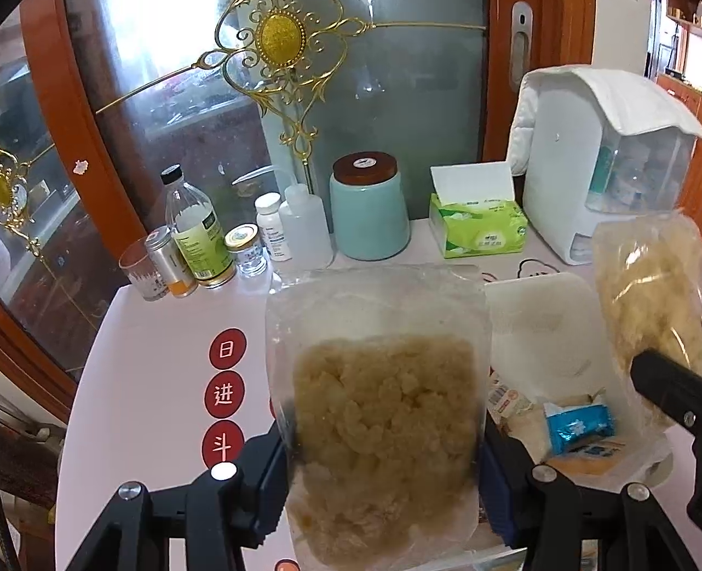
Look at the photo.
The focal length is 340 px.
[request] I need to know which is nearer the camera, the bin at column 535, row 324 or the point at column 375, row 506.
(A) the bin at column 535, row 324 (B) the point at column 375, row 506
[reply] (B)
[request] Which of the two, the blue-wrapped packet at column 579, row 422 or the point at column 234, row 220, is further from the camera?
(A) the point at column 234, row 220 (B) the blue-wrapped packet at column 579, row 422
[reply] (A)
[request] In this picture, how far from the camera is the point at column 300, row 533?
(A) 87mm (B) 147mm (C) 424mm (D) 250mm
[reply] (A)
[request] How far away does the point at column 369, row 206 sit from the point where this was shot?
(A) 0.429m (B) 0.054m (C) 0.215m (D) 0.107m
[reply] (A)
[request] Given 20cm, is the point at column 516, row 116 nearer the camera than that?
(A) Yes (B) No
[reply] (B)
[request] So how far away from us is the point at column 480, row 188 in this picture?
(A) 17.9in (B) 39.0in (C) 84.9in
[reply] (A)
